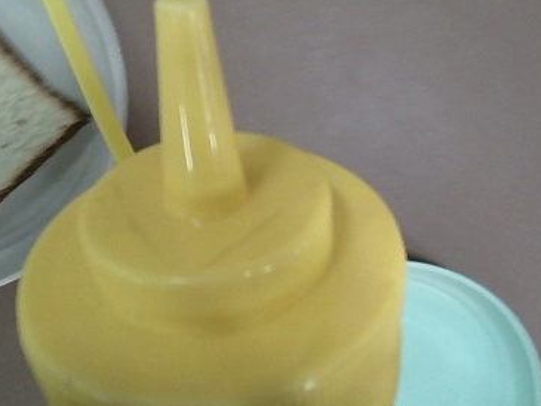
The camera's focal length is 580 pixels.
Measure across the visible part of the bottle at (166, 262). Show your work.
Physical size ≈ 5.6 cm
Opposite edges: (27, 262), (405, 262)
Size in the image = 405 − 27 = 378 px
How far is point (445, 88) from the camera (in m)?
0.32
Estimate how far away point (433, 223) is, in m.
0.33
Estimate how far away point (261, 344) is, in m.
0.07
